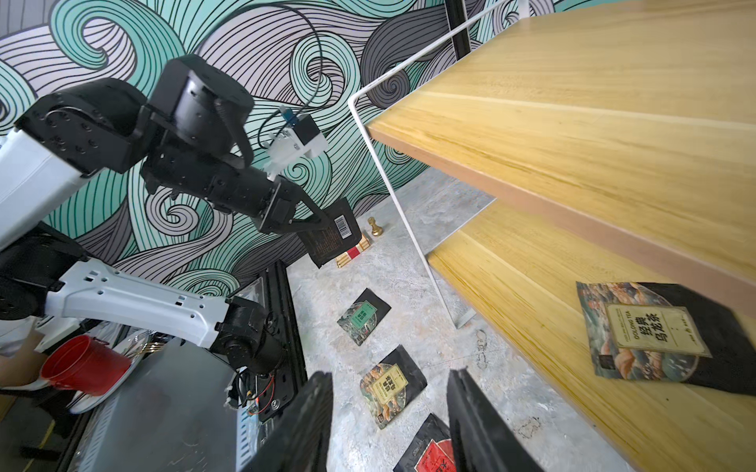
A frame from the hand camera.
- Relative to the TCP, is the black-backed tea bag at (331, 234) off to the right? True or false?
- false
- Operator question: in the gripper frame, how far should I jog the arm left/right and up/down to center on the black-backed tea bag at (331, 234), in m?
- left 0.084 meters, down 0.094 meters
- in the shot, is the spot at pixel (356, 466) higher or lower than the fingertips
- lower
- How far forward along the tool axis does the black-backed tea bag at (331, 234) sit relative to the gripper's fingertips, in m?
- approx. 0.297 meters
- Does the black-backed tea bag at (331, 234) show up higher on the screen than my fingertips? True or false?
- true
